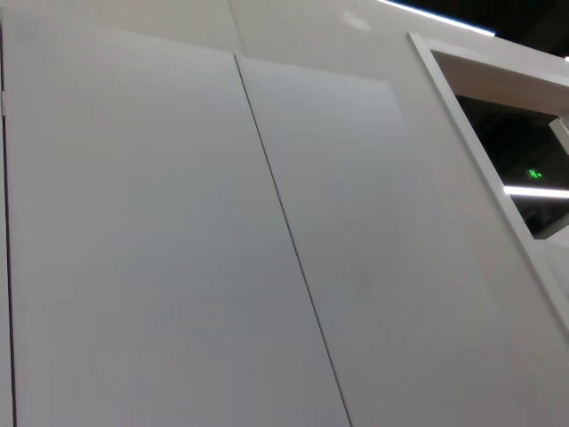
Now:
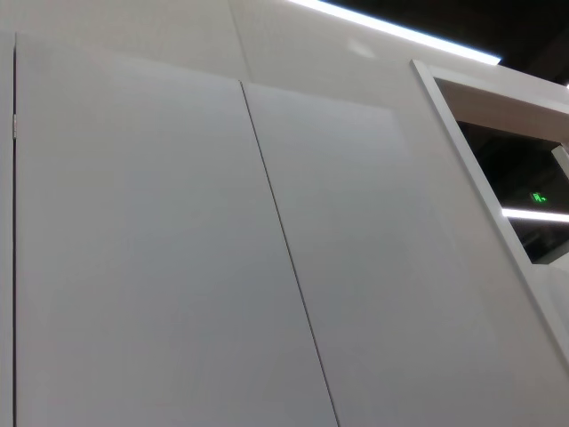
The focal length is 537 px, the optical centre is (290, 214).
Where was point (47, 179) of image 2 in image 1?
[38, 159]
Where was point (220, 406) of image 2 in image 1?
[224, 387]
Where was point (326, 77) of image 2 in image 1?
[322, 51]
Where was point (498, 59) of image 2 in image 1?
[494, 30]
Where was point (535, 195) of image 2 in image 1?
[531, 171]
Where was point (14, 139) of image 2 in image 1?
[3, 117]
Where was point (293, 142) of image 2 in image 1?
[290, 119]
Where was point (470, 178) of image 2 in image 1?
[470, 152]
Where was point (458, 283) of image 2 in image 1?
[460, 258]
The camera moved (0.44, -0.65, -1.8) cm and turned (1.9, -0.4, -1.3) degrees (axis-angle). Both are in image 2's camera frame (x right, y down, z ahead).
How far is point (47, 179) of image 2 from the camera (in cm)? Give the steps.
In image 1: (38, 159)
Lens distortion: small
With the camera's turn undone = (38, 159) rotated by (-1.9, 0.4, 1.3) degrees = (44, 171)
Disparity in y = 171 - 179 = -8 px, too small to triangulate
Estimated depth: about 68.6 cm
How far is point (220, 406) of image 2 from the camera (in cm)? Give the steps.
In image 1: (224, 387)
Lens distortion: small
With the camera's turn undone = (224, 387) rotated by (-1.9, 0.4, 1.3) degrees = (223, 405)
Disparity in x = 223 - 220 = 3 px, too small to triangulate
Estimated depth: about 64.6 cm
